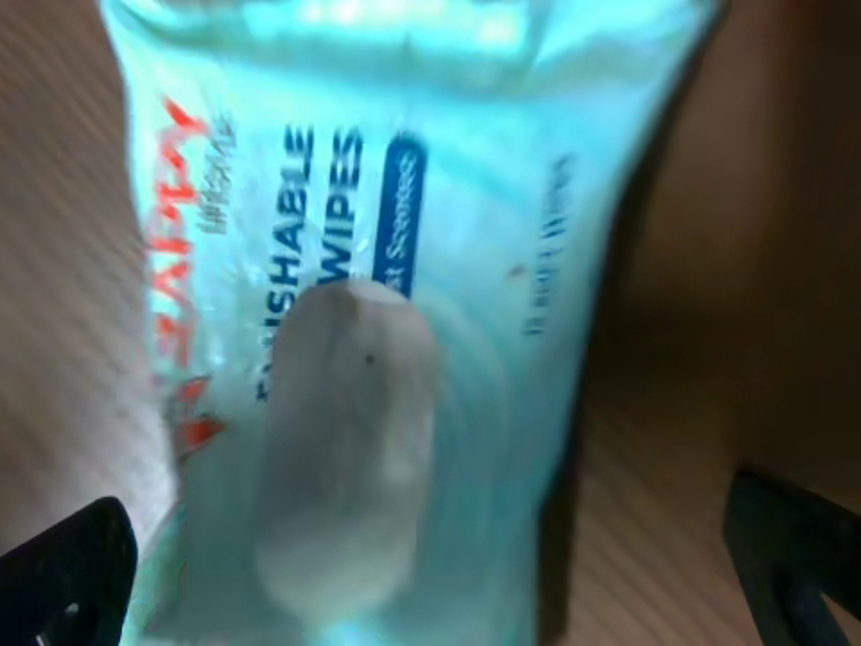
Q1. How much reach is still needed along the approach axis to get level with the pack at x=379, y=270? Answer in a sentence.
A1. Projected onto the approach axis, the distance from the fingertips to the pack at x=379, y=270 comes to 2.1 cm.

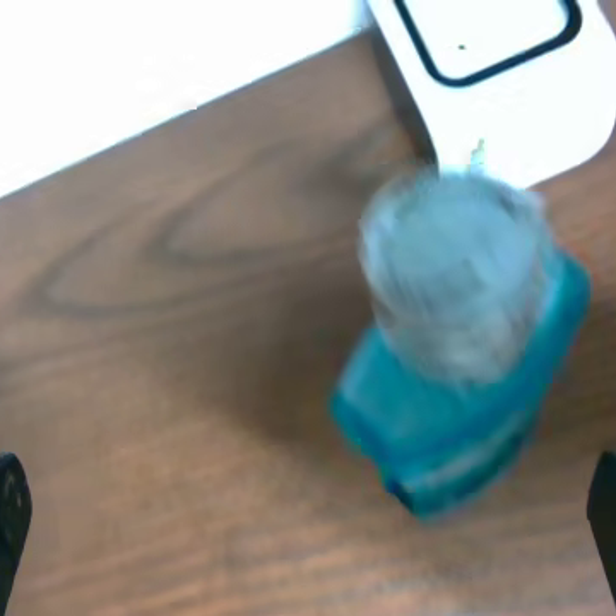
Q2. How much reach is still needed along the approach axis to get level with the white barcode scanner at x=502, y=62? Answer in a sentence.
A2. Projected onto the approach axis, the distance from the fingertips to the white barcode scanner at x=502, y=62 comes to 18.9 cm.

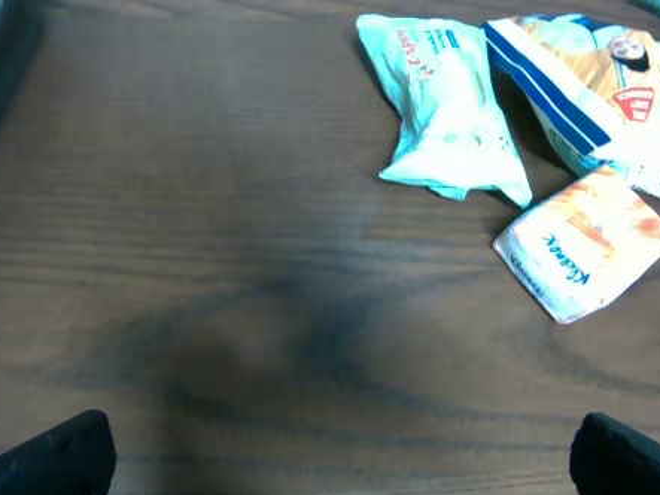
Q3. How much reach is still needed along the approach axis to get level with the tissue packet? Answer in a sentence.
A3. Projected onto the approach axis, the distance from the fingertips to the tissue packet comes to 14.7 cm.

